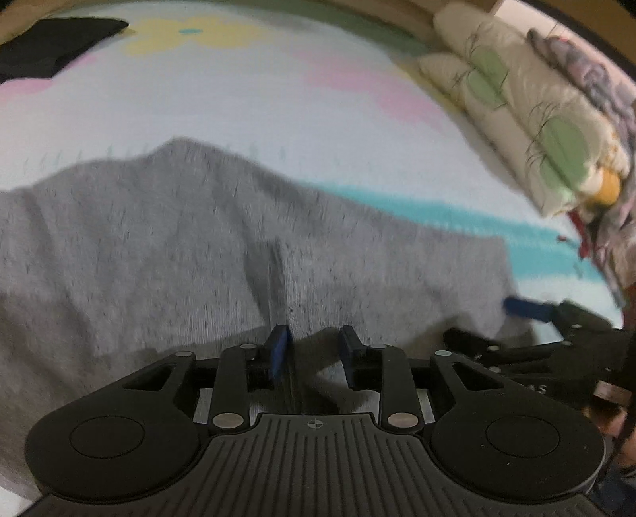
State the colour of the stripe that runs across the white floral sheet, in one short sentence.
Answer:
The stripe is turquoise blue.
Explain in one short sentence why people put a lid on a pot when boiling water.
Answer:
A lid traps heat, so the water boils faster.
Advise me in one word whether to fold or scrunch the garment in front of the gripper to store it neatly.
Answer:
Fold
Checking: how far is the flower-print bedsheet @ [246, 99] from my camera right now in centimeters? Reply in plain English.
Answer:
Looks like 27.8 centimetres.
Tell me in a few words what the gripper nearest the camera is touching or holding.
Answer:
Grey fabric
